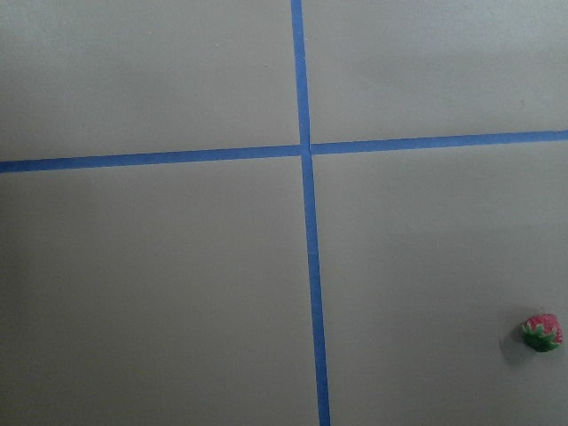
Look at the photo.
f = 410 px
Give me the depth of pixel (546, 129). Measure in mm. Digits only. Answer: 381
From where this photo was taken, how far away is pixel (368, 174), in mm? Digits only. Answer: 373
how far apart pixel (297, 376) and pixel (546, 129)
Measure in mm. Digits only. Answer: 321
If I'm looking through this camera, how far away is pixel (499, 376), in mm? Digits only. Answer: 371
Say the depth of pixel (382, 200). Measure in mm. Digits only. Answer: 372
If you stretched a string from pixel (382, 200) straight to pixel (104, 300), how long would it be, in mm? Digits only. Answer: 260
